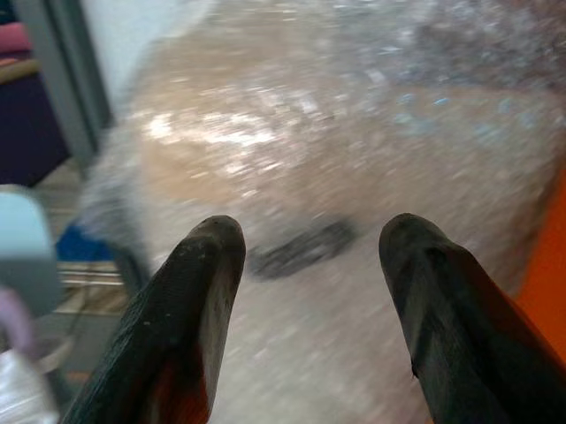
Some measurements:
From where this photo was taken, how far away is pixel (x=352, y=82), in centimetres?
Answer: about 12.2 cm
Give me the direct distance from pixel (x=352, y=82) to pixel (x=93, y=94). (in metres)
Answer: about 0.702 m
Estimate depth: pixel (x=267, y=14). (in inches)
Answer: about 5.4 in
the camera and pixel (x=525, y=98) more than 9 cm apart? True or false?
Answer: true
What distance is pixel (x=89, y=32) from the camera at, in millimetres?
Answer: about 621 mm
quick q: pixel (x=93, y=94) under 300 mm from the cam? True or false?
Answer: false
